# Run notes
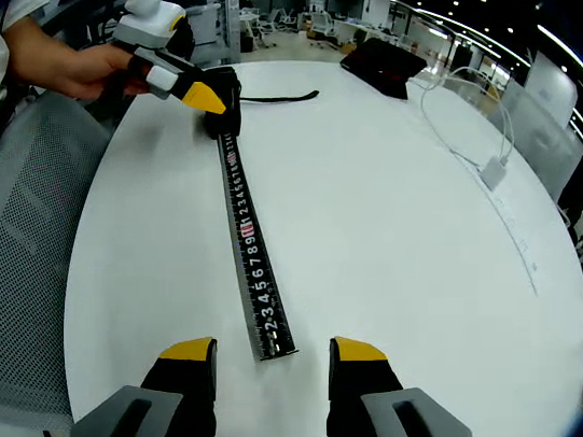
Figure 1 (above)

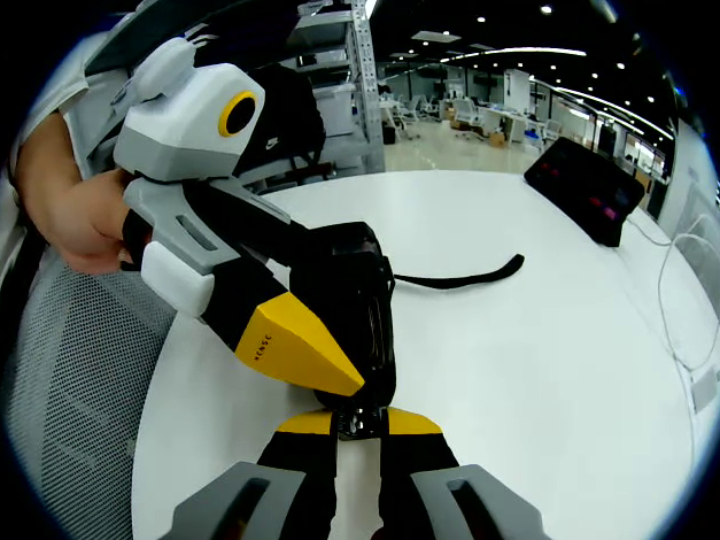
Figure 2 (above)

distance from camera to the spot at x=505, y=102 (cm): 346.7
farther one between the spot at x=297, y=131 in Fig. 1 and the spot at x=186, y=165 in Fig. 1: spot at x=297, y=131 in Fig. 1
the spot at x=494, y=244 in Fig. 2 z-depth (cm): 23.9
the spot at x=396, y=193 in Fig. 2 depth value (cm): 34.9
